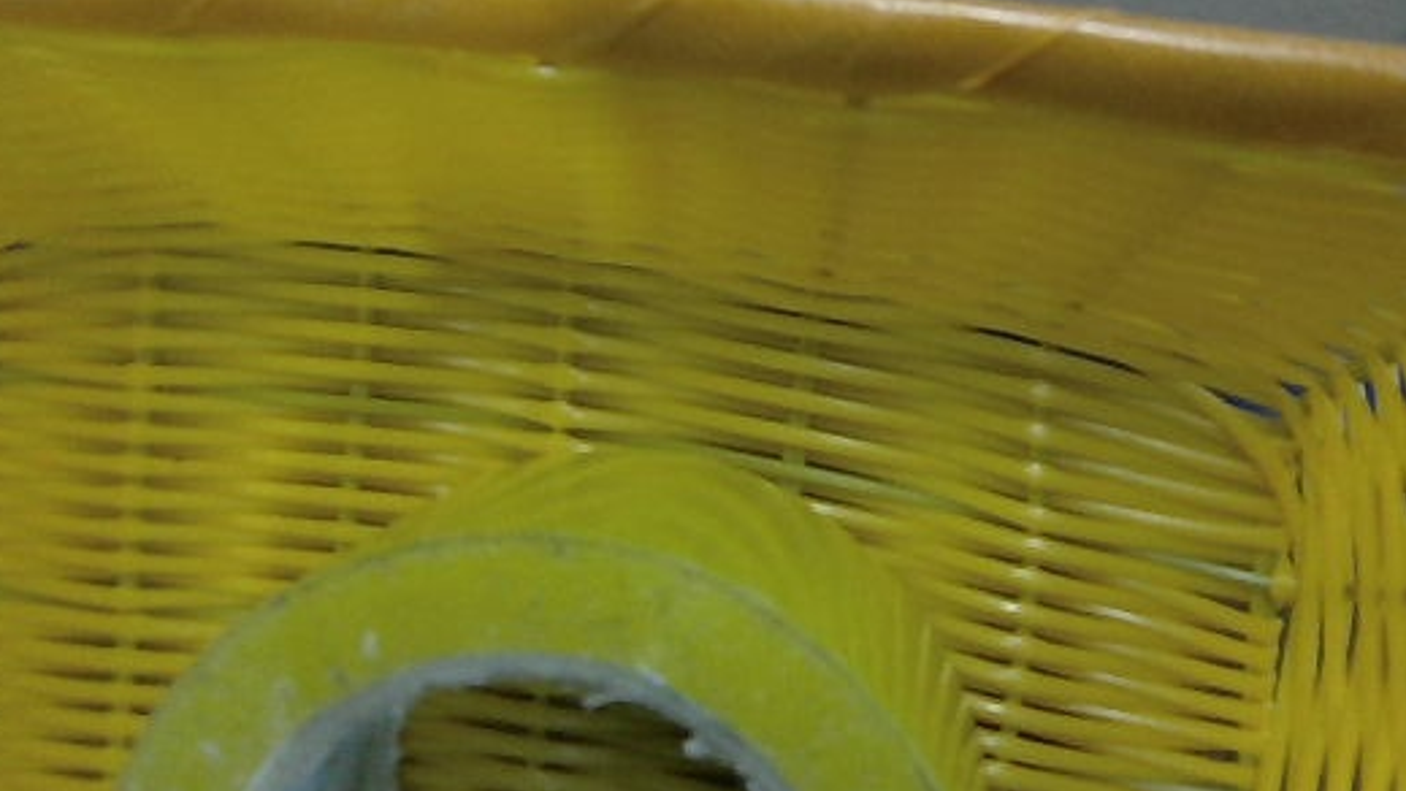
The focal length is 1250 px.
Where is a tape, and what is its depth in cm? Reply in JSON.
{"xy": [659, 583], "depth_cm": 14.6}
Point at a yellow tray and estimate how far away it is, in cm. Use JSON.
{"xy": [1217, 367], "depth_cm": 18.5}
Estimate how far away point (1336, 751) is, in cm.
17.7
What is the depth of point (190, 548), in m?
0.199
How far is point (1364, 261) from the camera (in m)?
0.155
